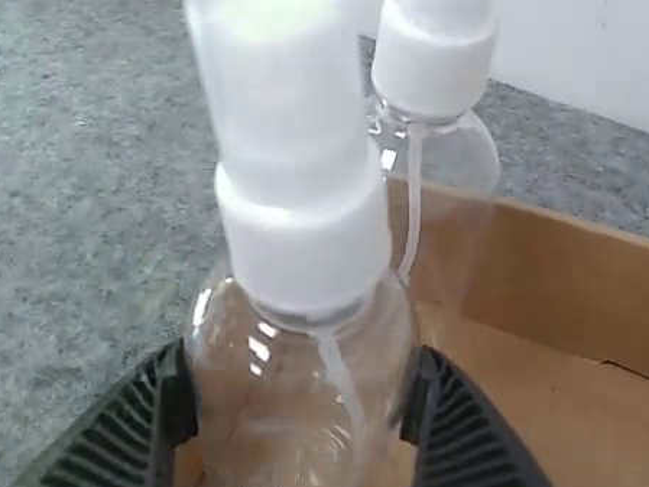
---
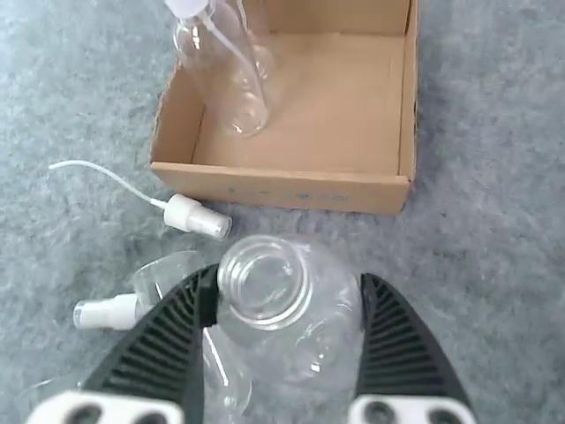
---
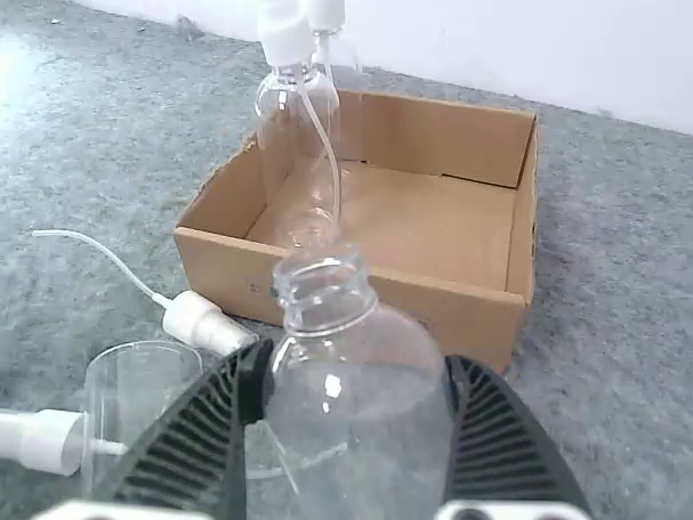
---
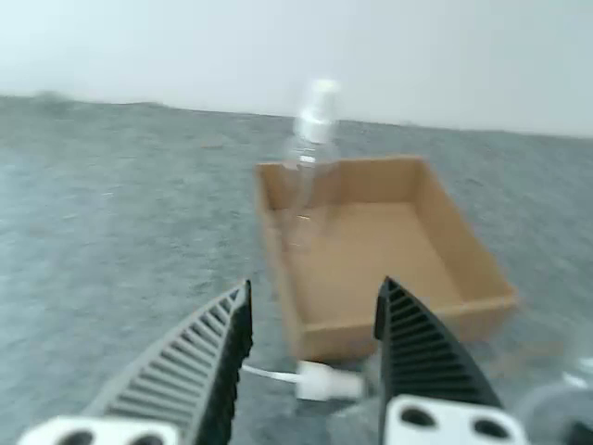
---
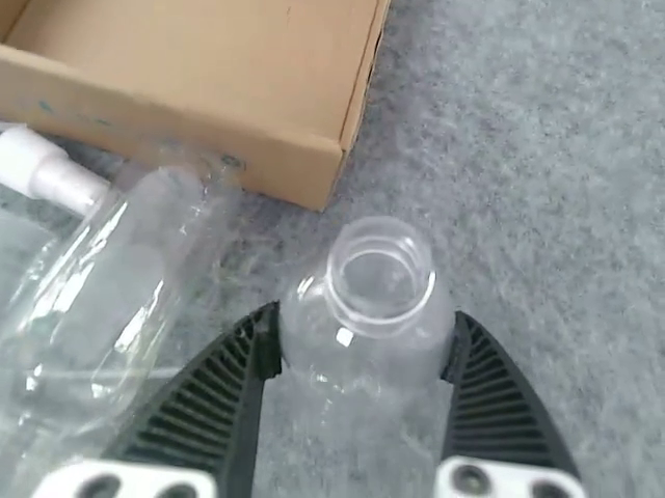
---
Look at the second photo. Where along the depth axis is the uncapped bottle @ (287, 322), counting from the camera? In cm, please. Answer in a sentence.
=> It's about 12.1 cm away.
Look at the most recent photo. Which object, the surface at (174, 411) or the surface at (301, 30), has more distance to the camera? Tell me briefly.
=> Probably the surface at (301, 30).
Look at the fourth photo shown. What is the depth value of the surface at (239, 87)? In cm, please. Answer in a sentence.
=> It's roughly 57.3 cm from the lens.
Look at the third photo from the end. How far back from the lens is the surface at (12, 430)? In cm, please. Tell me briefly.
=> Roughly 24.0 cm from the viewpoint.
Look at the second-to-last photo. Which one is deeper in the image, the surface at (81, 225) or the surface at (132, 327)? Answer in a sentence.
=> The surface at (81, 225) is farther.
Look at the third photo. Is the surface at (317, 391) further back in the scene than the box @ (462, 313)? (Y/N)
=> N
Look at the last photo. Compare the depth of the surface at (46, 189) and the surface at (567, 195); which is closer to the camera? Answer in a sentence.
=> The surface at (46, 189) sits closer.
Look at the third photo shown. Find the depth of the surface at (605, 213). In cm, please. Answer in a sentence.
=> The depth is 40.1 cm.
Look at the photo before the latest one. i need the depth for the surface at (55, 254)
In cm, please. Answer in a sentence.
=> I'd estimate 32.9 cm.
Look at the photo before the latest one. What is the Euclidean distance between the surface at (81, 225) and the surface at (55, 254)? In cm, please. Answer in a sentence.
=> It's about 3.3 cm.
